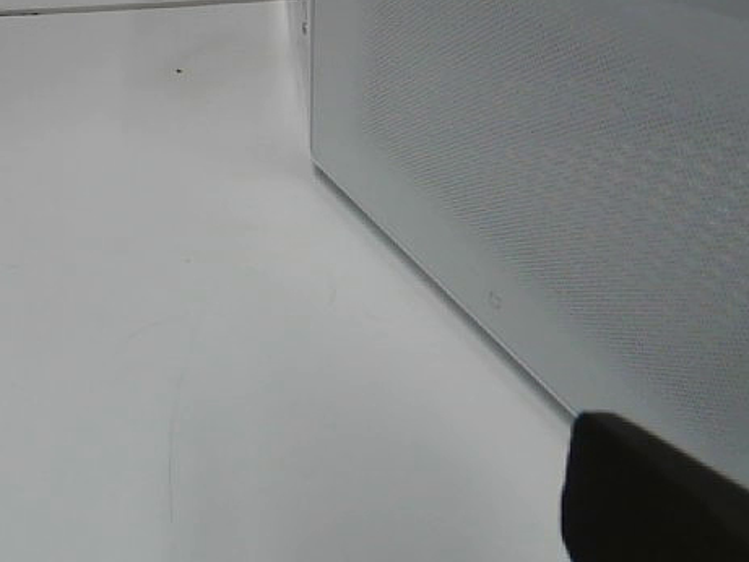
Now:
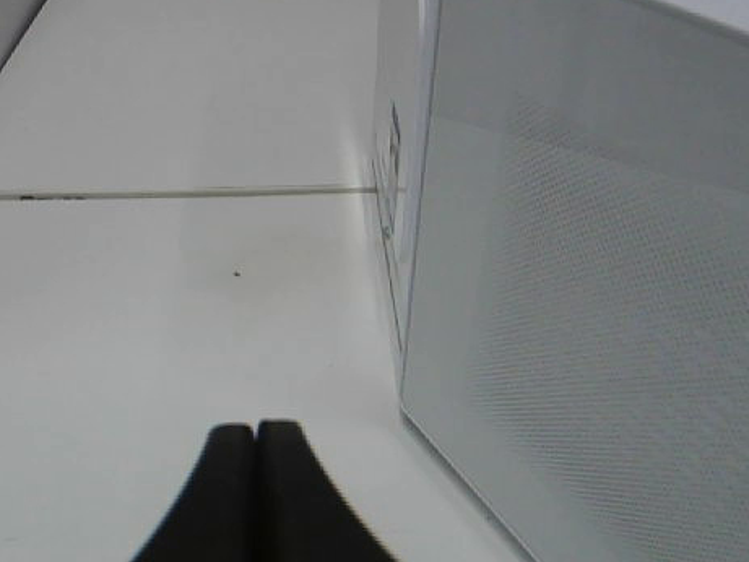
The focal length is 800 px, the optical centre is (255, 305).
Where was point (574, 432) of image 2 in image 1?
[421, 140]
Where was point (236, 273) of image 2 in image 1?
[178, 71]
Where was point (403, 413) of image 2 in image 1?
[315, 165]
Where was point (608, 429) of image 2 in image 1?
[440, 130]
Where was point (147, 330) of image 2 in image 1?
[105, 118]
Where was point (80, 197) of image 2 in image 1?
[36, 13]
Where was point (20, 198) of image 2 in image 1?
out of view
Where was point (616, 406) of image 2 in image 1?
[443, 111]
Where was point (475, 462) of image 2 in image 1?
[364, 189]
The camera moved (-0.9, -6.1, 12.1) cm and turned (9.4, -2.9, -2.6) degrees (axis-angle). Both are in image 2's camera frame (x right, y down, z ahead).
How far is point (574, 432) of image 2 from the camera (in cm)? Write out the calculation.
In image 1: (421, 140)
Lens distortion: small
Without the rotation = (421, 140) rotated by (-9.4, 2.9, 2.6) degrees = (464, 281)
Shift in y = 281 - 432 = -151 px
Pixels from centre = 281 - 305 = -24 px
Depth = (focal length · move down - pixels from centre · move ahead) / shift = (800 · (-6.1) - (-24) · 12.1) / (-151) = (-4880 - (-290.4)) / (-151) = -4589.6 / (-151) = 30.4 cm
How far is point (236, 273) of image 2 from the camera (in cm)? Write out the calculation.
In image 1: (178, 71)
Lens distortion: small
Without the rotation = (178, 71) rotated by (-9.4, 2.9, 2.6) degrees = (228, 206)
Shift in y = 206 - 273 = -67 px
Pixels from centre = 206 - 305 = -99 px
Depth = (focal length · move down - pixels from centre · move ahead) / shift = (800 · (-6.1) - (-99) · 12.1) / (-67) = (-4880 - (-1197.9)) / (-67) = -3682.1 / (-67) = 55.0 cm
